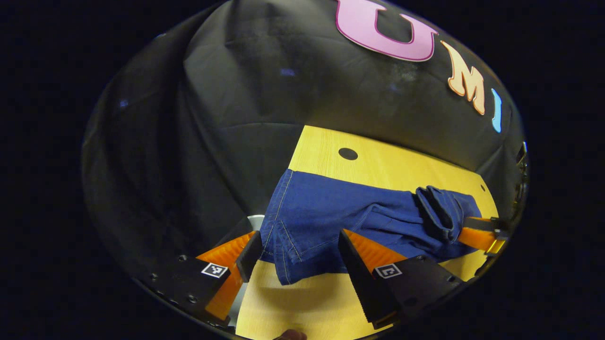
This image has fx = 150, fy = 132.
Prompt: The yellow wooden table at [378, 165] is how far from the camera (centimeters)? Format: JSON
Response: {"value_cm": 34.4}

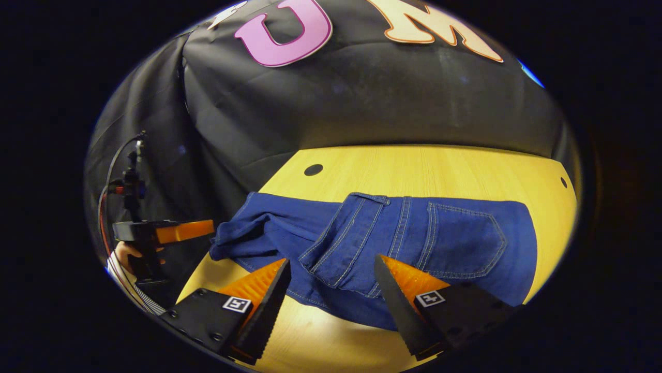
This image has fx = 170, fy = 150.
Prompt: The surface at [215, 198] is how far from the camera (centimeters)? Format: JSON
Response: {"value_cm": 63.8}

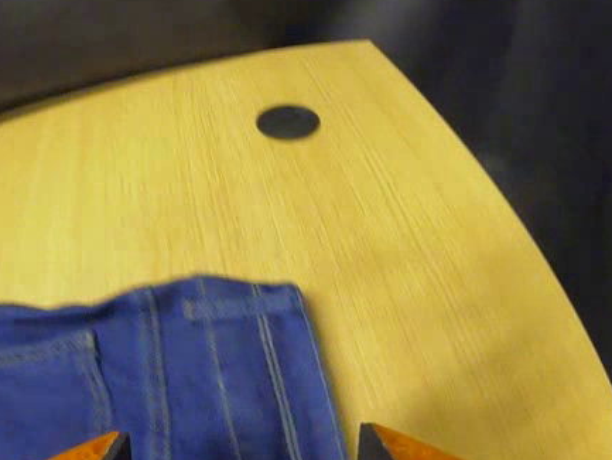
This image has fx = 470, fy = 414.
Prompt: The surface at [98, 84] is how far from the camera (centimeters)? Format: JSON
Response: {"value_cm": 45.6}

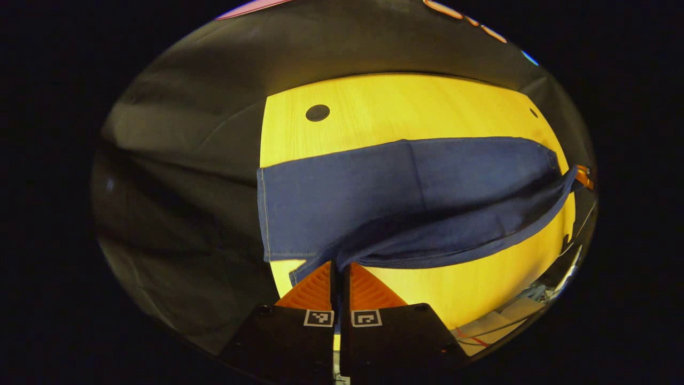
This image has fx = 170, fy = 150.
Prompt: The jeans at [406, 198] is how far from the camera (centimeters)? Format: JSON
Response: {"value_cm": 25.7}

